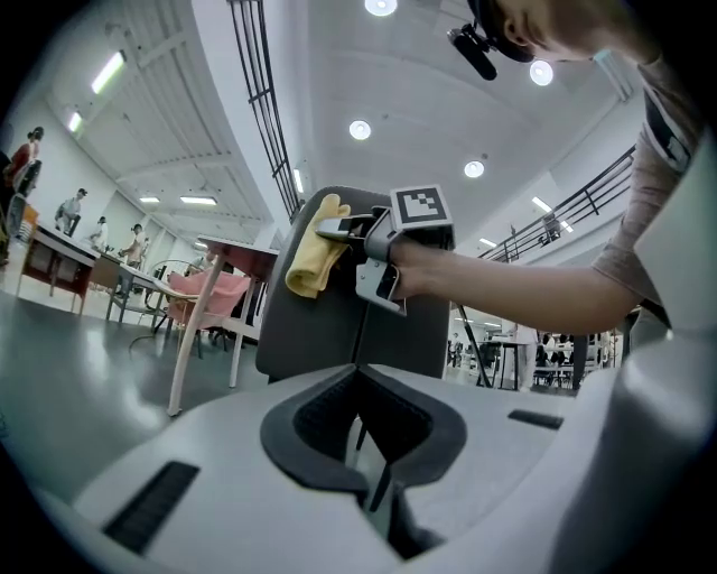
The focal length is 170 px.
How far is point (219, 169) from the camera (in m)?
2.165
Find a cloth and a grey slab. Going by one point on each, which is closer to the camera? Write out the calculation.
Cloth: at (316, 260), depth ≈ 22.9 cm
Grey slab: at (320, 331), depth ≈ 29.2 cm
Comparison: 22.9 < 29.2
Closer: cloth
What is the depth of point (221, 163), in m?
1.837
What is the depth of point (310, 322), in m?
0.292
